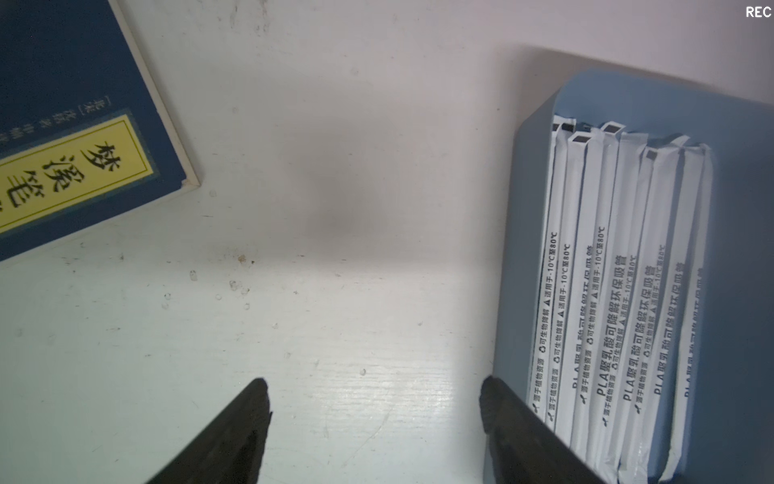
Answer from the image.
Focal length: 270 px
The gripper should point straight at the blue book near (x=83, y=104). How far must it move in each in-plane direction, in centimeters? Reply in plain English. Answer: The lateral and vertical move bringing the gripper in line with the blue book near (x=83, y=104) is 15.0 cm left and 8.3 cm up.
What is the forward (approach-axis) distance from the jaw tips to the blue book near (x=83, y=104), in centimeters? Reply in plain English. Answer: The along-axis distance from the fingertips to the blue book near (x=83, y=104) works out to 8.7 cm.
